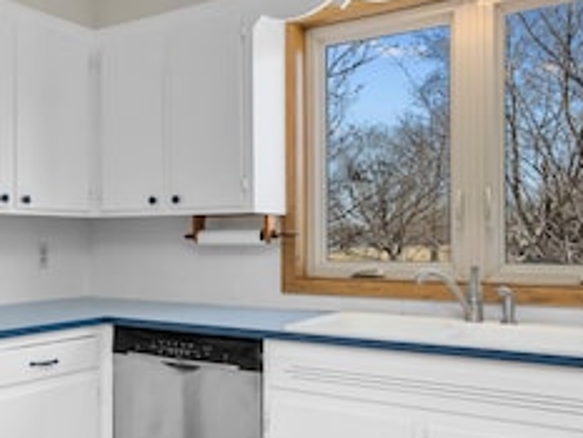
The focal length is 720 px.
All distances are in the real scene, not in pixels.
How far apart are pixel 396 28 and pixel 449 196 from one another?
27.5 inches

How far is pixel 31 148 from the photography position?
2861 millimetres

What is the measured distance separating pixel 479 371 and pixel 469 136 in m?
1.04

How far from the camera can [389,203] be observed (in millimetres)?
3067

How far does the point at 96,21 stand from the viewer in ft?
11.7

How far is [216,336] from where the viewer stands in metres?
2.56

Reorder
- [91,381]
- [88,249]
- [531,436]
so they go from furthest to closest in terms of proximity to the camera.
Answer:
[88,249] > [91,381] > [531,436]

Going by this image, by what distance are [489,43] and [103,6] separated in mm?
1806

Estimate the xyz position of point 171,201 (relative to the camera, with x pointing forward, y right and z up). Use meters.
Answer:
(3.05, -0.53, 0.08)

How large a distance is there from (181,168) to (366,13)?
0.96 m

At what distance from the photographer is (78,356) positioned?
262 centimetres

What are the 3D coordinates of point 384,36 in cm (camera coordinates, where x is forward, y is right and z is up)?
(310, 33, 74)

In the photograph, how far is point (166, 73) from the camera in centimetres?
307

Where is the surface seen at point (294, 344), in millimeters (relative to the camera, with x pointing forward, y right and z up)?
(2449, -13, -415)

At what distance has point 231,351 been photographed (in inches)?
99.8

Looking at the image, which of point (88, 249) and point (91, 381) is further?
point (88, 249)

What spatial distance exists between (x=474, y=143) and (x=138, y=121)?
1.34m

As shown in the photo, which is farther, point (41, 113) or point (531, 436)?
point (41, 113)

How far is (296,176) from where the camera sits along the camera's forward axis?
3.13m

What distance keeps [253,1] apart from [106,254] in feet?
4.64

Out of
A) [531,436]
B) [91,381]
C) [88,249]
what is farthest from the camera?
[88,249]

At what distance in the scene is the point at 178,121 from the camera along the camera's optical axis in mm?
3036

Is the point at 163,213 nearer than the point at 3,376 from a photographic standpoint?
No
